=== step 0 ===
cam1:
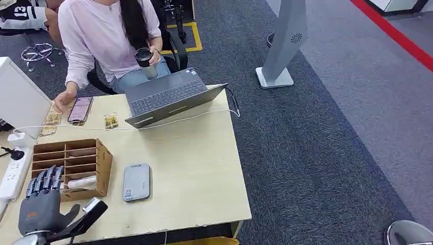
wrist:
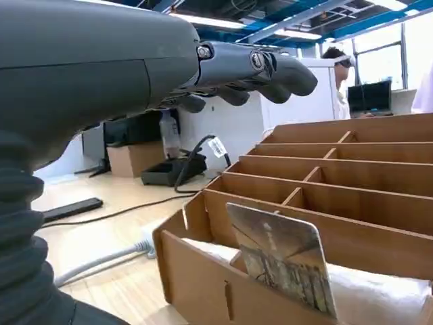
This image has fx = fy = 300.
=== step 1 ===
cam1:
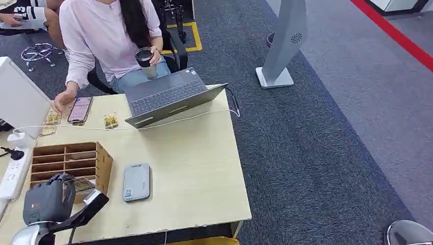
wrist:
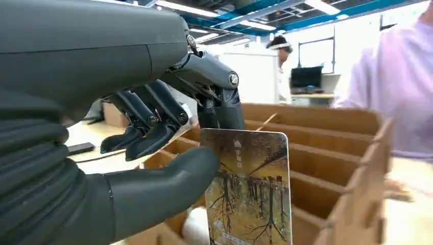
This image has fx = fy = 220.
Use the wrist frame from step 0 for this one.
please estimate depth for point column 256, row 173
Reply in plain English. I'd estimate 27 cm.
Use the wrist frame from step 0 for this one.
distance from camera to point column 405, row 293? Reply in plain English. 11 cm or so.
